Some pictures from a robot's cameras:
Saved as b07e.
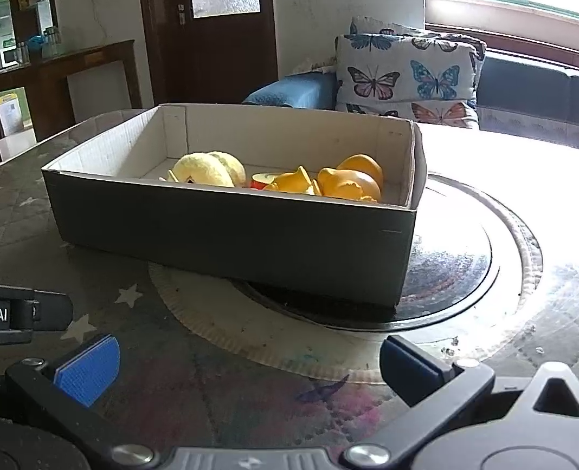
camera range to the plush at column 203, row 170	30 cm
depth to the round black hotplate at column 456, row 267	28 cm
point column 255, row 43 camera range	216 cm
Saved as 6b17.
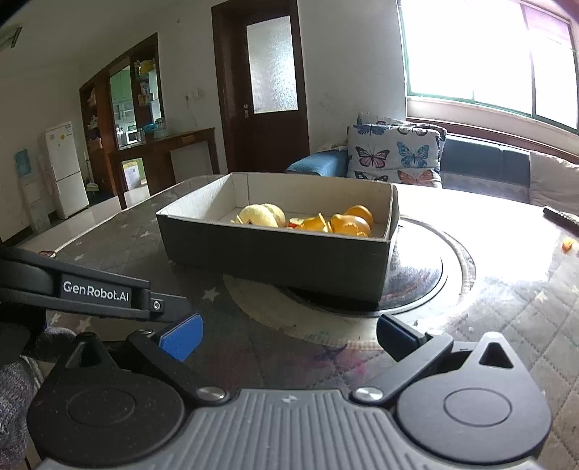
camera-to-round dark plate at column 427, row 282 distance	27 cm
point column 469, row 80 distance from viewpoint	173 cm
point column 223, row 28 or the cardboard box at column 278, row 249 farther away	point column 223, row 28
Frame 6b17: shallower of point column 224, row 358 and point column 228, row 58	point column 224, row 358
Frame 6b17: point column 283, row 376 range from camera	19 cm
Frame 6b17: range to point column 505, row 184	135 cm
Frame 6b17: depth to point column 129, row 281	10 cm
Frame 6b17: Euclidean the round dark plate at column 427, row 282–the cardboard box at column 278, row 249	17 cm
